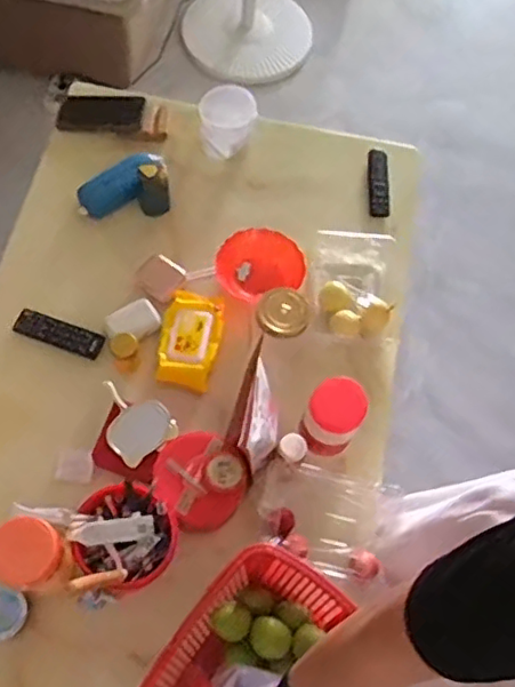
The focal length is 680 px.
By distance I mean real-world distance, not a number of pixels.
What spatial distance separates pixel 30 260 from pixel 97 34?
0.869 m

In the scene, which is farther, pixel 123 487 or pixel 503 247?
pixel 503 247

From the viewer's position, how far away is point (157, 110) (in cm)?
129.9

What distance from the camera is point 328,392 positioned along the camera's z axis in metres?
0.953

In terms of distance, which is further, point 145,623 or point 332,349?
point 332,349

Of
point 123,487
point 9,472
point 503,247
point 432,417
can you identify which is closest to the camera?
point 123,487

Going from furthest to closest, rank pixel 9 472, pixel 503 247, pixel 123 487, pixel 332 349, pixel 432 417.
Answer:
pixel 503 247 → pixel 432 417 → pixel 332 349 → pixel 9 472 → pixel 123 487

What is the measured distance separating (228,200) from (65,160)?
31.2 centimetres

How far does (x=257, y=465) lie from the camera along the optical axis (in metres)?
0.975

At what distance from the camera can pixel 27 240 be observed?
1.160m

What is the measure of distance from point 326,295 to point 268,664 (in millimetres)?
575

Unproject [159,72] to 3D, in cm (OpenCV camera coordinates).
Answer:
(-26.2, -71.0, 184.6)

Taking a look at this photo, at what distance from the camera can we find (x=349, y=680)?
0.477 metres

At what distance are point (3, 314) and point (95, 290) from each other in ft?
0.498

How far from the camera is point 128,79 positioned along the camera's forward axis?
6.046 feet

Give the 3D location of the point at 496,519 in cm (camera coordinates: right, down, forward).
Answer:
(23.0, 17.0, 65.7)

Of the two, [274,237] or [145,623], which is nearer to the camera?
[145,623]

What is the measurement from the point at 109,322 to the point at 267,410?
32.6cm

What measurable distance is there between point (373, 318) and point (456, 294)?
0.641 m

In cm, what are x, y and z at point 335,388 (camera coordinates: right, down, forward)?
(10.8, 6.3, 95.4)

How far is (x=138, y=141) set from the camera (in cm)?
127.7

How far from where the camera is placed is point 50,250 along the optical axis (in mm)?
1144

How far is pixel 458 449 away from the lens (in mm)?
1543
